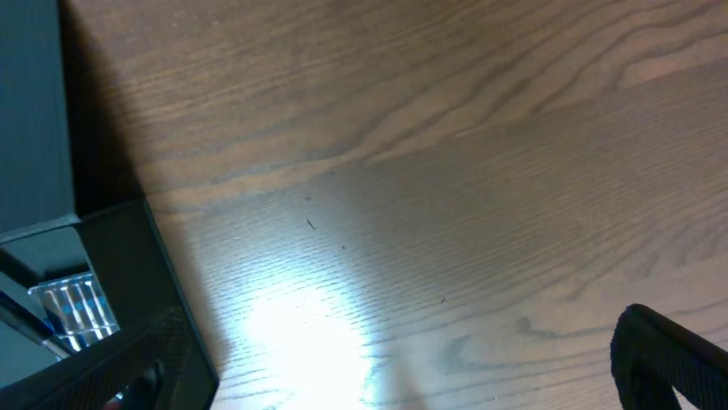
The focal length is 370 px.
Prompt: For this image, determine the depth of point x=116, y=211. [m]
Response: 0.262 m

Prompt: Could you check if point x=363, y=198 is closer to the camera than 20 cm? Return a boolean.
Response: False

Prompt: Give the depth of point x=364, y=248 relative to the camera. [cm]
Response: 32.2 cm

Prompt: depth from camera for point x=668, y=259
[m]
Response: 0.353 m

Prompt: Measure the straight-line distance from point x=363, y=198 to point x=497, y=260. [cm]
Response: 13.6 cm

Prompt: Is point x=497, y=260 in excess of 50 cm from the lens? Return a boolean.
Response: False

